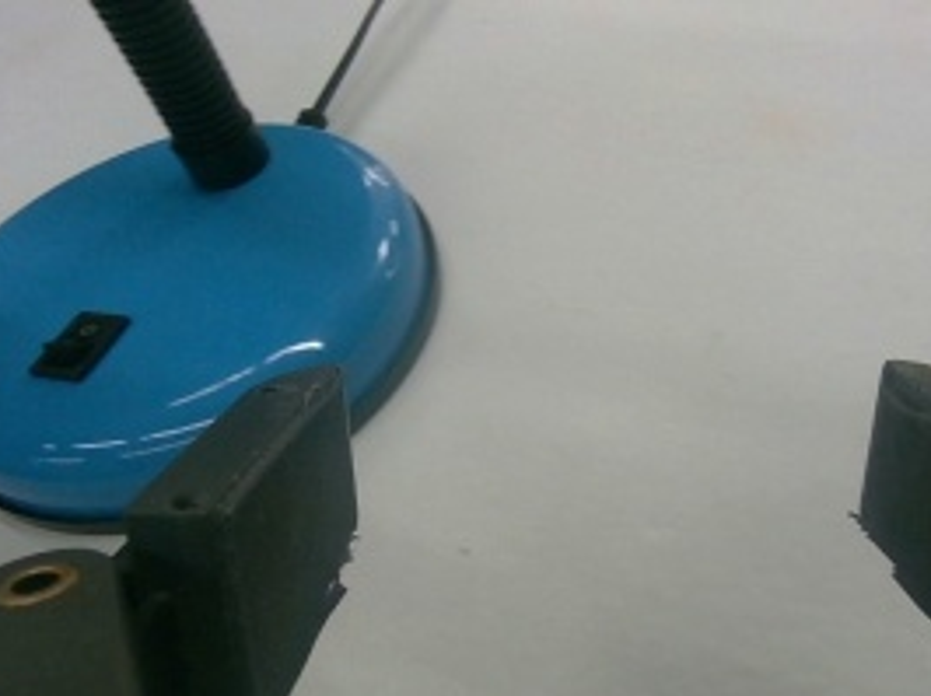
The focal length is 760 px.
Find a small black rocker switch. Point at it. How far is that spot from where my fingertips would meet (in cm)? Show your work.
Where the fingertips would meet: pixel (615, 463), depth ≈ 11.2 cm
Small black rocker switch: pixel (82, 348), depth ≈ 18.2 cm
Ahead = object depth - fingertip depth = 18.2 - 11.2 = 7.0 cm
Right of the fingertips ≈ -12.3 cm
Down from the fingertips ≈ -2.4 cm
Straight-line distance = √(ahead² + right² + down²) = √(7.0² + (-12.3)² + (-2.4)²) = 14.4 cm
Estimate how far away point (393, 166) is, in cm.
26.1
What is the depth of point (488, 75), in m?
0.290
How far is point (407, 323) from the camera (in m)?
0.198
